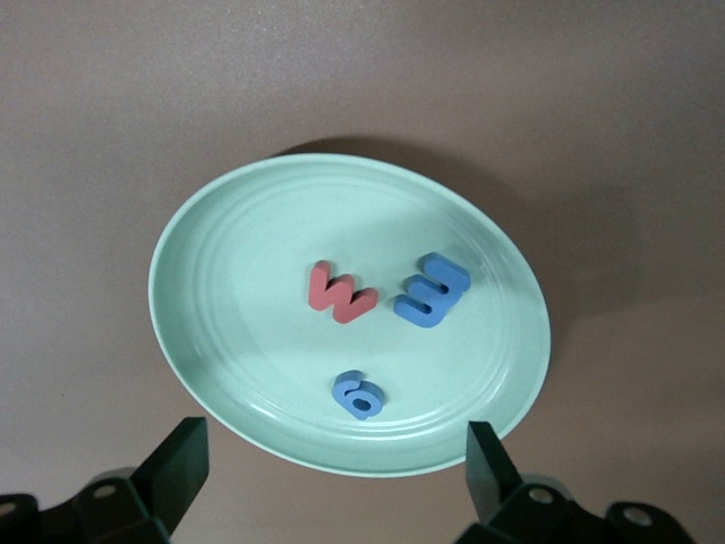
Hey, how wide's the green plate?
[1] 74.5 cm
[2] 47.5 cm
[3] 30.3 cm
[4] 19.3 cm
4
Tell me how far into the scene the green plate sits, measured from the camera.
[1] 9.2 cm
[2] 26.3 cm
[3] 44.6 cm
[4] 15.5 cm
2
